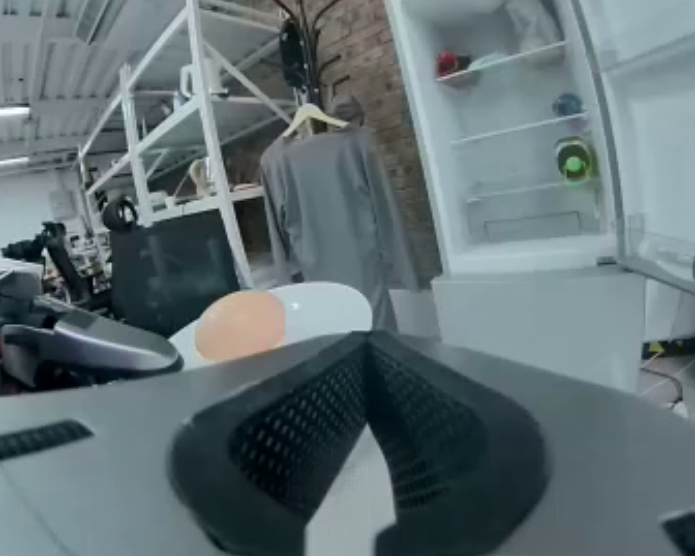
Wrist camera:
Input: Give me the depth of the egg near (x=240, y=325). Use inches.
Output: About 7.2 inches.
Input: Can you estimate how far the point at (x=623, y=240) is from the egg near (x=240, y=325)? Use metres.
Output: About 0.713 metres.
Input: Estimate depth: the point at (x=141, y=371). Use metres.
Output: About 0.173 metres.
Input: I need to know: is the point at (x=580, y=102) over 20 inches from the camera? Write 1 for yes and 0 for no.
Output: 1
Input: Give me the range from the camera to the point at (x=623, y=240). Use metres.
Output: About 0.514 metres.
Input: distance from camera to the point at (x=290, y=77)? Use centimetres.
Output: About 102.2 centimetres.
